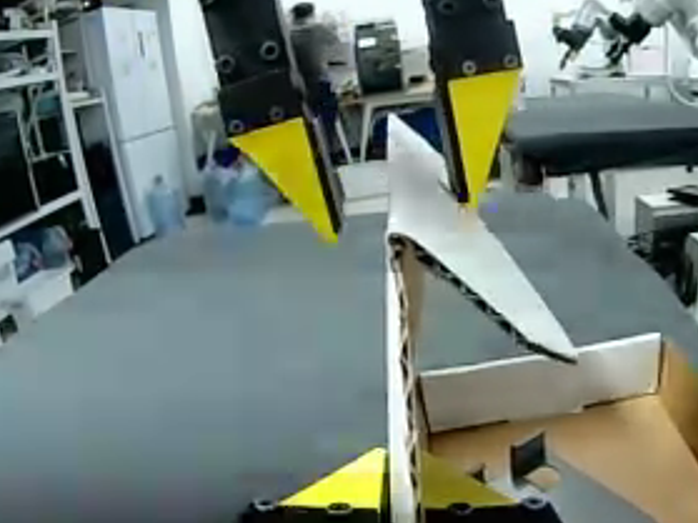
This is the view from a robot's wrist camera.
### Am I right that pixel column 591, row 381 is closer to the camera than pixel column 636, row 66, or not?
Yes.

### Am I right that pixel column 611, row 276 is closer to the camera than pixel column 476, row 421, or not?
No.

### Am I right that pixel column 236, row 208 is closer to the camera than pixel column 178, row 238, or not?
No.

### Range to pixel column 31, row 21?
About 297.4 cm.

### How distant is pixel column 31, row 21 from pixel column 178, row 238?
About 338.8 cm.

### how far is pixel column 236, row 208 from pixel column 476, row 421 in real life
About 380.6 cm.

